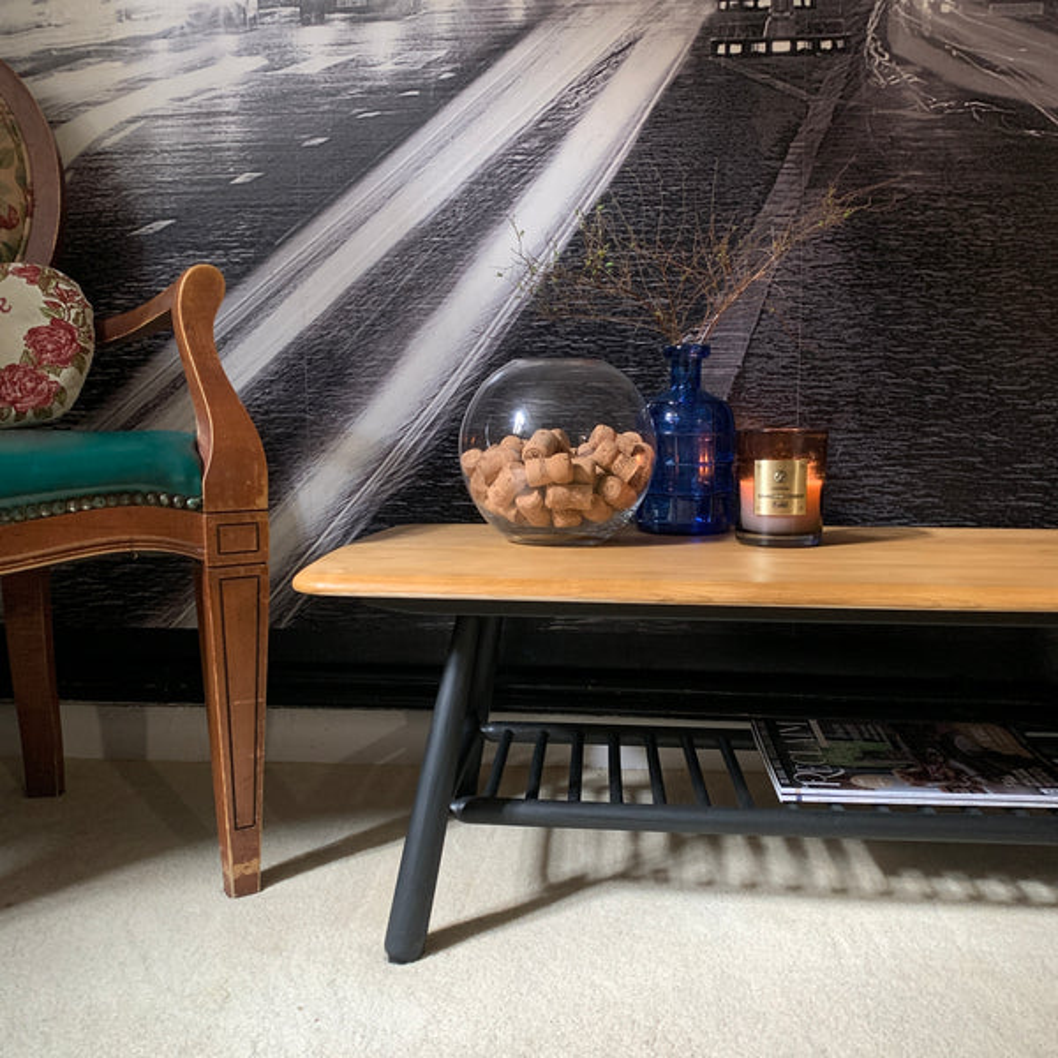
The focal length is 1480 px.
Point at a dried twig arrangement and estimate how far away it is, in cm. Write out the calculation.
Location: (667, 265)
Edges: (533, 290), (864, 205)
Size in the image = √((864 - 533)² + (290 - 205)²) = 342 px
Actual size ≈ 38.8 cm
Distance = focal length × actual size / size in the image = 1480 × 38.8 / 342 = 167.9 cm
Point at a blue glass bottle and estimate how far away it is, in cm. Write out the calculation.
Location: (690, 454)
Edges: (690, 344), (690, 535)
Size in the image = 535 - 344 = 191 px
Actual size ≈ 19.7 cm
Distance = focal length × actual size / size in the image = 1480 × 19.7 / 191 = 152.6 cm
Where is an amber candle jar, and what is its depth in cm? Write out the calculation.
Location: (782, 485)
Edges: (778, 545), (783, 427)
Size in the image = √((783 - 778)² + (545 - 427)²) = 118 px
Actual size ≈ 11.2 cm
Distance = focal length × actual size / size in the image = 1480 × 11.2 / 118 = 140.5 cm
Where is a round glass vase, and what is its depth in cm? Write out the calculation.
Location: (558, 450)
Edges: (459, 450), (653, 450)
Size in the image = 653 - 459 = 194 px
Actual size ≈ 18.6 cm
Distance = focal length × actual size / size in the image = 1480 × 18.6 / 194 = 141.9 cm
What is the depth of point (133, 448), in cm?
134.2
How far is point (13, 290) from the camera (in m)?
1.564
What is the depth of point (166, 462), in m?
1.351
